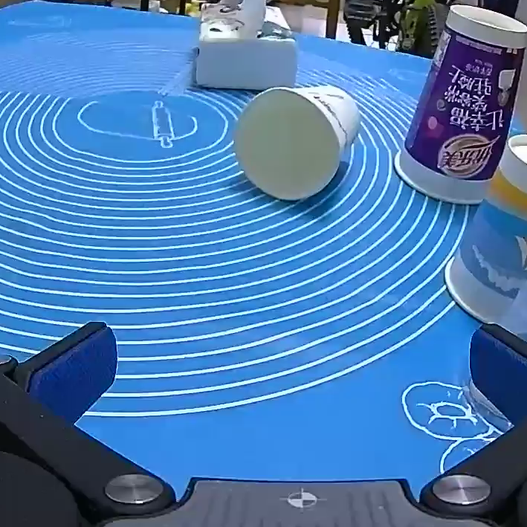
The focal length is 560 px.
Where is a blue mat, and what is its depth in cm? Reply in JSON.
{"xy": [42, 198], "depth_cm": 29.8}
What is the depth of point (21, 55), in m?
0.500
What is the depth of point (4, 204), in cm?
28.8
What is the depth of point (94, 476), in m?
0.058
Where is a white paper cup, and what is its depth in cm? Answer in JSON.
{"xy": [296, 140], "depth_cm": 31.9}
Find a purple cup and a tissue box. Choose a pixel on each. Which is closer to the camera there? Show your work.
Purple cup: pixel (466, 104), depth ≈ 33.6 cm
Tissue box: pixel (245, 50), depth ≈ 46.3 cm
Compare the depths: 33.6 < 46.3
Closer to the camera: purple cup
